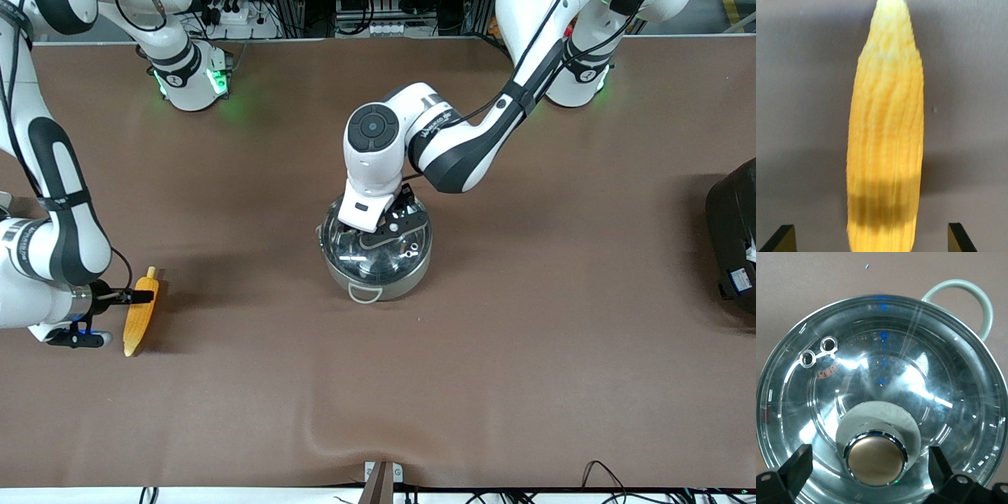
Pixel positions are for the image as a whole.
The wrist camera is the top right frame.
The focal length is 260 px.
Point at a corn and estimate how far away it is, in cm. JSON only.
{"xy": [884, 145], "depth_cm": 14.6}
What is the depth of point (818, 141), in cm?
19.7
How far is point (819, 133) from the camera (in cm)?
19.4
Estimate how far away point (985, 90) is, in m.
0.172
